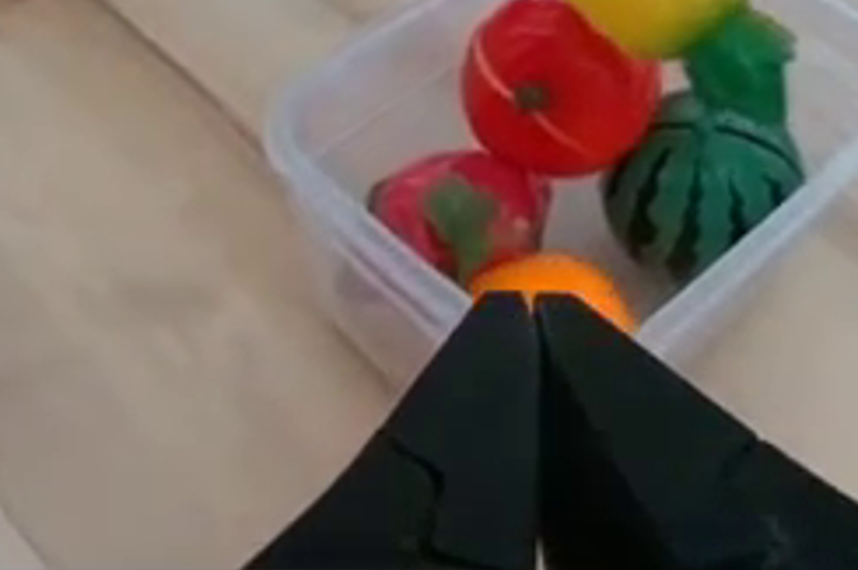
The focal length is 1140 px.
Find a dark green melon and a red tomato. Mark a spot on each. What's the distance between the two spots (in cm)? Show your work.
Dark green melon: at (705, 176), depth: about 32.6 cm
Red tomato: at (558, 96), depth: about 31.9 cm
Gap in the image plane: about 4.9 cm
Depth gap = 32.6 - 31.9 = 0.7 cm
Distance = sqrt(gap in the image plane^2 + depth gap^2) = sqrt(4.9^2 + 0.7^2) = 4.9 cm
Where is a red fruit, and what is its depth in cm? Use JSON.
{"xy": [464, 204], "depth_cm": 30.5}
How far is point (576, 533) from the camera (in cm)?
8.8
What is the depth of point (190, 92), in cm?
41.9
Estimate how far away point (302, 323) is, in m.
0.353
